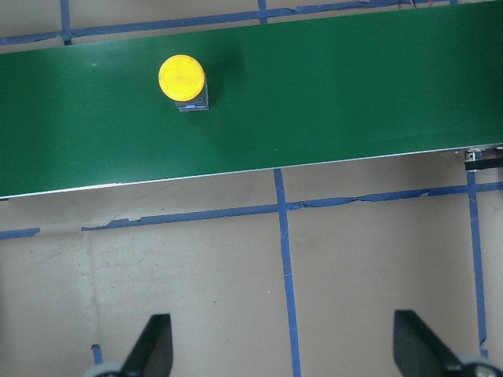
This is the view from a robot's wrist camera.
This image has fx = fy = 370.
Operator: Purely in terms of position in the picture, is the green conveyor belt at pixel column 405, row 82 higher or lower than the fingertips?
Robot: The green conveyor belt at pixel column 405, row 82 is higher in the picture.
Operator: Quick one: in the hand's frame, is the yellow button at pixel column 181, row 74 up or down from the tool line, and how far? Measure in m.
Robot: The up/down offset of the yellow button at pixel column 181, row 74 from the tool axis, in the gripper's own frame, is 0.139 m up.
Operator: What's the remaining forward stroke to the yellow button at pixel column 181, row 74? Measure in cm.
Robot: Approx. 17.4 cm.
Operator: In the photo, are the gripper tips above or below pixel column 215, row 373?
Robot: In the photo, the gripper tips are above pixel column 215, row 373.
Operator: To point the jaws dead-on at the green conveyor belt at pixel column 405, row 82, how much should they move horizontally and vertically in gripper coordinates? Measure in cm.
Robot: Shift 14.6 cm to the right and 14.3 cm up.
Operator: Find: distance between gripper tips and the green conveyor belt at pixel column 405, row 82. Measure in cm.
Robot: I estimate 31.4 cm.
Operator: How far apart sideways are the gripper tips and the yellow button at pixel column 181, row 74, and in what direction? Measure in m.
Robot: Roughly 0.075 m to the left.
